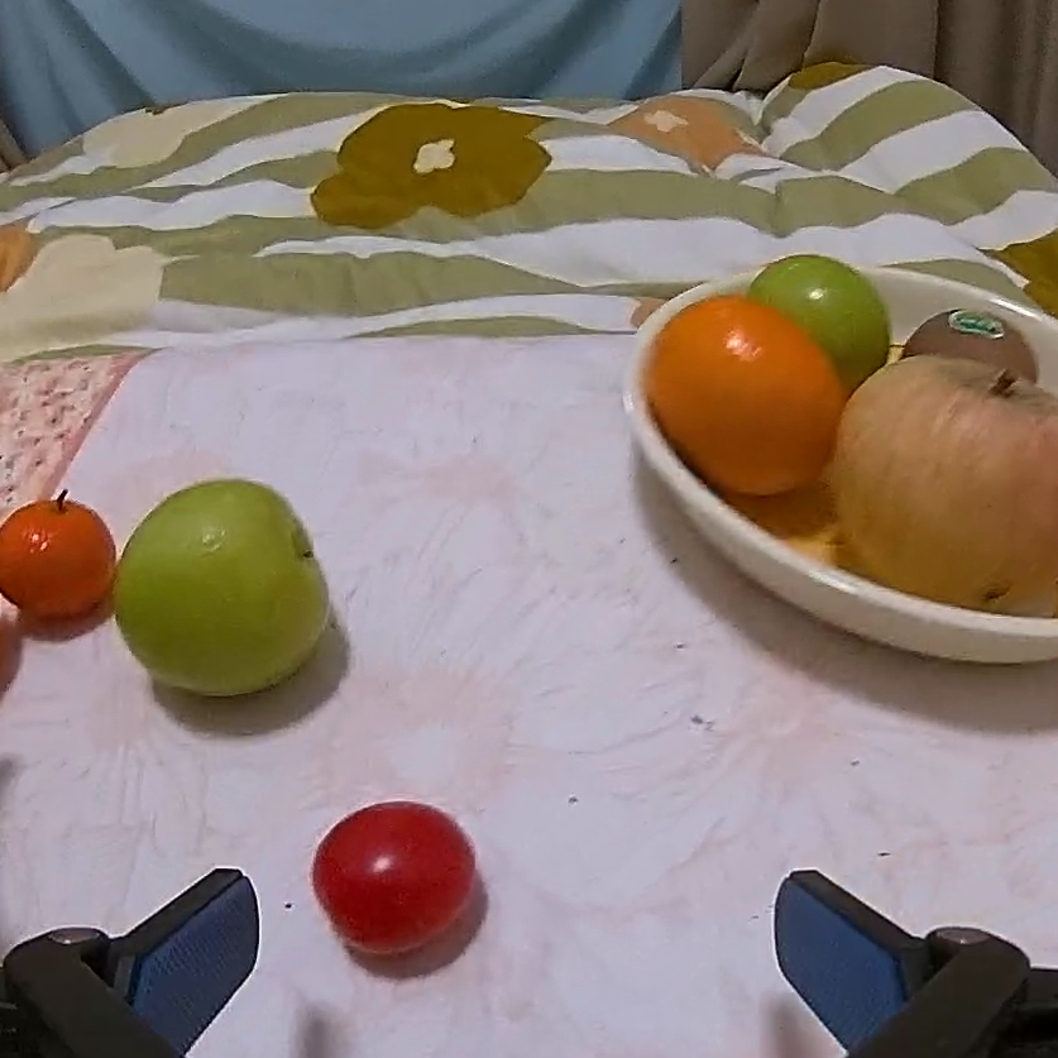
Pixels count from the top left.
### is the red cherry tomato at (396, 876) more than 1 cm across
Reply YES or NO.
YES.

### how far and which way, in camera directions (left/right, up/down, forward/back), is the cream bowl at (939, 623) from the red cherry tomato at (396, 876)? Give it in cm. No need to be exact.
12 cm right, then 5 cm up, then 2 cm forward.

